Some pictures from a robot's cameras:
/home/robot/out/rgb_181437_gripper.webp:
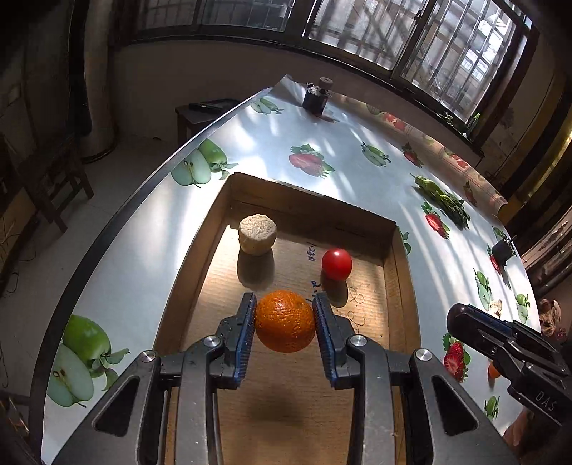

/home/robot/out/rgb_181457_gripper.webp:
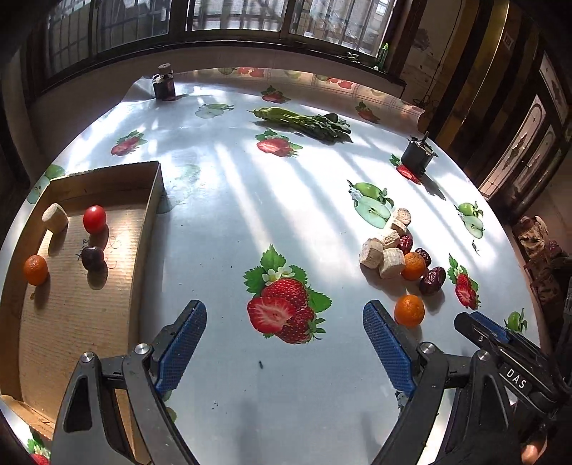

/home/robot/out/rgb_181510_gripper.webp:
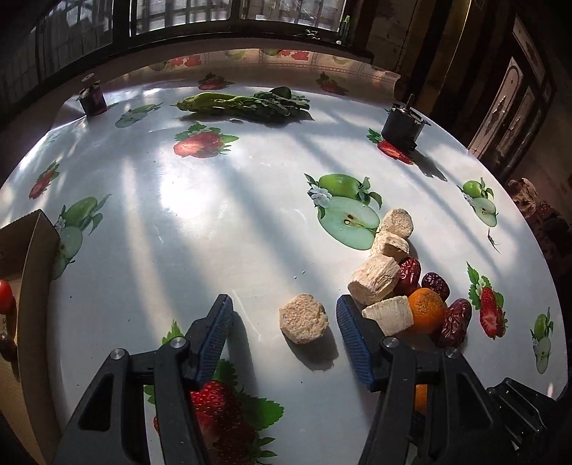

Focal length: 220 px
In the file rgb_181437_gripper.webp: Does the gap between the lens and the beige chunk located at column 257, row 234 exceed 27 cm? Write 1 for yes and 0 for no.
0
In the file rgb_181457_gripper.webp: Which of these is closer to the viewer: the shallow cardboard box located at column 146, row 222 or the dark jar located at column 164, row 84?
The shallow cardboard box is closest.
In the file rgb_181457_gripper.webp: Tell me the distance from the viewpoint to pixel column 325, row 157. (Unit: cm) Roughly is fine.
Estimated at 33 cm.
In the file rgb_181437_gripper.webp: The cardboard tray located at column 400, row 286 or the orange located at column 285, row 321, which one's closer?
The orange.
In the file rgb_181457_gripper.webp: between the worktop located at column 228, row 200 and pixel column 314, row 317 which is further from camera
The worktop located at column 228, row 200, I'd say.
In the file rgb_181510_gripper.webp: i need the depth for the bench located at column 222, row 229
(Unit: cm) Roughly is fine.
15 cm.
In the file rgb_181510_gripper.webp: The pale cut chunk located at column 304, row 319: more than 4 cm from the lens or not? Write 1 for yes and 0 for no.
1
